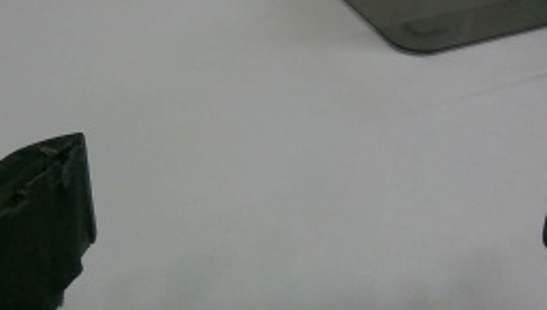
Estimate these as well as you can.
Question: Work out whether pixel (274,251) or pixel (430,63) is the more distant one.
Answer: Pixel (430,63)

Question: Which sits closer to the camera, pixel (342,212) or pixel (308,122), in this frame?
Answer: Pixel (342,212)

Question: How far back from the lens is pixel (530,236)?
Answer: 17.9 centimetres

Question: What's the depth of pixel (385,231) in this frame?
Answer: 18.3 centimetres

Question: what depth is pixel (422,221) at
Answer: 18.6 centimetres

